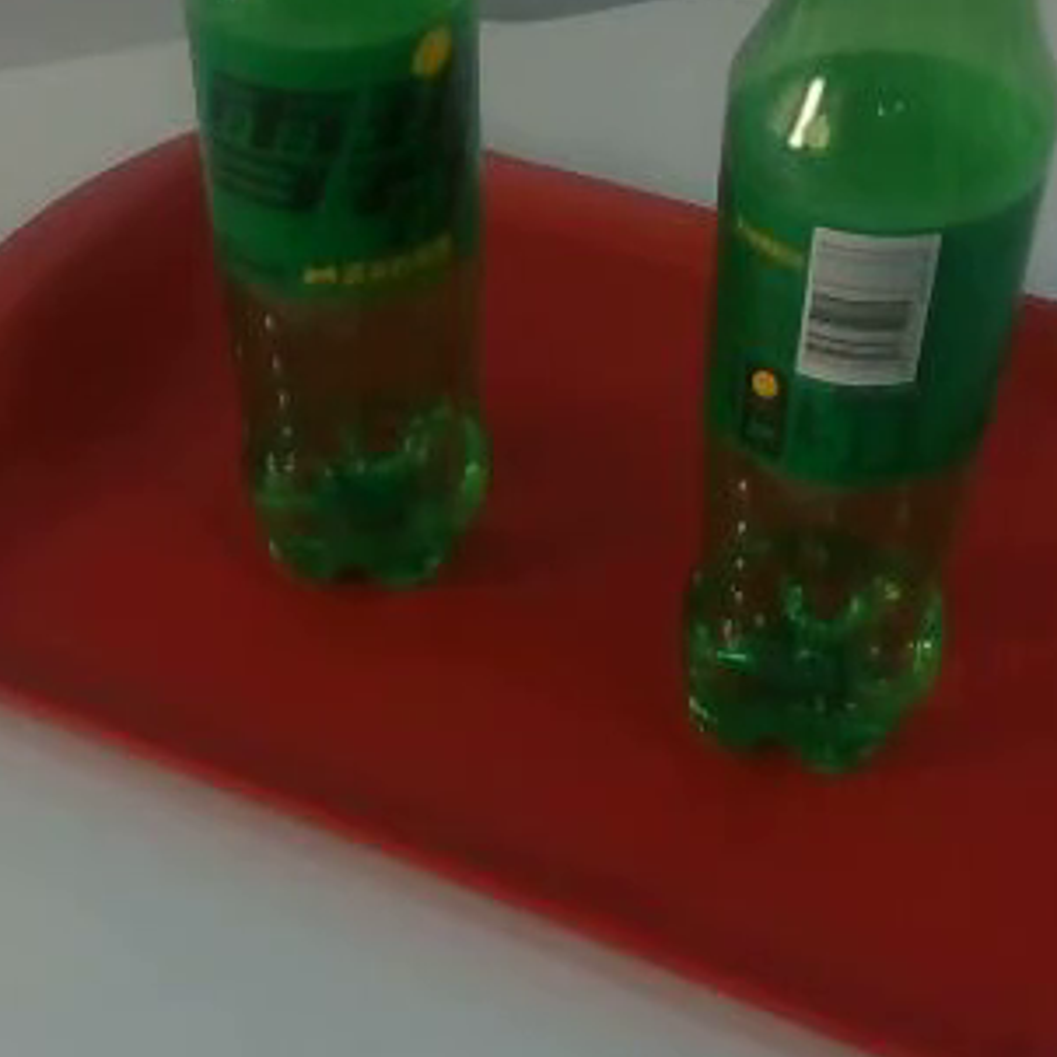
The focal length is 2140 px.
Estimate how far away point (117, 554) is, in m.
0.568
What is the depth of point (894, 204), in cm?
38.8
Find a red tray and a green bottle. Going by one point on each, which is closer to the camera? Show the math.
Red tray: pixel (999, 908), depth ≈ 48.4 cm
Green bottle: pixel (890, 131), depth ≈ 38.3 cm
Comparison: 38.3 < 48.4
Closer to the camera: green bottle
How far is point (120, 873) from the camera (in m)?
0.502
